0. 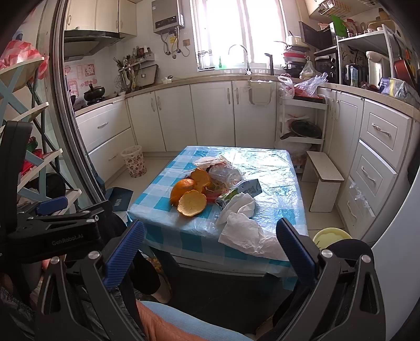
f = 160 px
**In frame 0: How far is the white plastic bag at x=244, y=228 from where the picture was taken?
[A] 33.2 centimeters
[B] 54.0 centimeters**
[A] 33.2 centimeters

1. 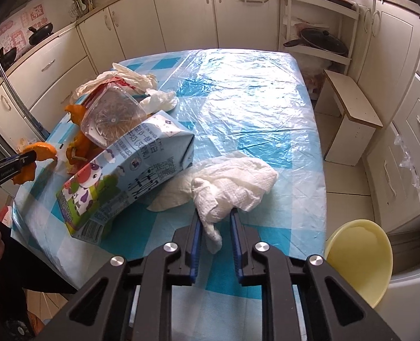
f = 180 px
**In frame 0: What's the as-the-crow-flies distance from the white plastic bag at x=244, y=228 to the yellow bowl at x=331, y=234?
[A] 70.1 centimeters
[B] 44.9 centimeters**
[B] 44.9 centimeters

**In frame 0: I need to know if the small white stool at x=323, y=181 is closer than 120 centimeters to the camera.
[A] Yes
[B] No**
[A] Yes

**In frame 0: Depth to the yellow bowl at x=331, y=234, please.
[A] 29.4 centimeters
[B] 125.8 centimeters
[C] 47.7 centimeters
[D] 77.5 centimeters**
[C] 47.7 centimeters

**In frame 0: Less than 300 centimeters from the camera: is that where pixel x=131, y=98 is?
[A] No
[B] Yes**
[B] Yes

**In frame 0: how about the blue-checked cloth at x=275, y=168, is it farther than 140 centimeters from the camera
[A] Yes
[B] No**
[B] No

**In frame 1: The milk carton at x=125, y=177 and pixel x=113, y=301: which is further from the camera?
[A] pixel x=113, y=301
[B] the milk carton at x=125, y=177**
[B] the milk carton at x=125, y=177

